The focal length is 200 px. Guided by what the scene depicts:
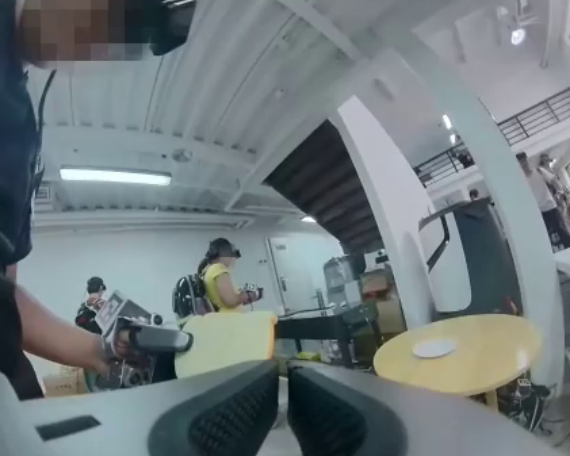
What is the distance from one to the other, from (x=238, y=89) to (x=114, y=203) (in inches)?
80.71

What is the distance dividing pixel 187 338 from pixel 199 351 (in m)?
0.025

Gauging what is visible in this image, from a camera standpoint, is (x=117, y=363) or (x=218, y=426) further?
(x=117, y=363)

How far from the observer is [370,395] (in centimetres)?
5.8

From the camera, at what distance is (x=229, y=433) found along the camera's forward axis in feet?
0.181

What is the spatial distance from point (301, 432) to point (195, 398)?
6.1 centimetres

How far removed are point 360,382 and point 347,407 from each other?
0.016 m

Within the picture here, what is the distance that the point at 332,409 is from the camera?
0.200 feet

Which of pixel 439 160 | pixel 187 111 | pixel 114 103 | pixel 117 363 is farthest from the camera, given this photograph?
pixel 439 160

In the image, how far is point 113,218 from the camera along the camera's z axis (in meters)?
2.114

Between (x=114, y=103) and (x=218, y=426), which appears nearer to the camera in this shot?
(x=218, y=426)

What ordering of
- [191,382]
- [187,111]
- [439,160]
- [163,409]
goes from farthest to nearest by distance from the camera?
[439,160]
[187,111]
[191,382]
[163,409]

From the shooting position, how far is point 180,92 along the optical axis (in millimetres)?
1481

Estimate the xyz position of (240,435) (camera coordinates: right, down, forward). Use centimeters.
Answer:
(-1.9, 8.8, 6.0)

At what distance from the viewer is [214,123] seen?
5.973 ft

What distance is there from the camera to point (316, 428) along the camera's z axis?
6.5cm

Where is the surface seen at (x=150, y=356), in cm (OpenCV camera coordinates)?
(-19.4, 17.9, 22.4)

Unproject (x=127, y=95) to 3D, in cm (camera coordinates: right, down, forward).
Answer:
(-119.7, -108.4, 125.3)

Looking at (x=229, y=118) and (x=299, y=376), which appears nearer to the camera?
(x=299, y=376)

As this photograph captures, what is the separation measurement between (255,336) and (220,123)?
2.020 m

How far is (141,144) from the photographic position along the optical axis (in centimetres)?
159.7

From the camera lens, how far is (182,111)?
5.426 ft

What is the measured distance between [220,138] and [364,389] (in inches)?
88.31
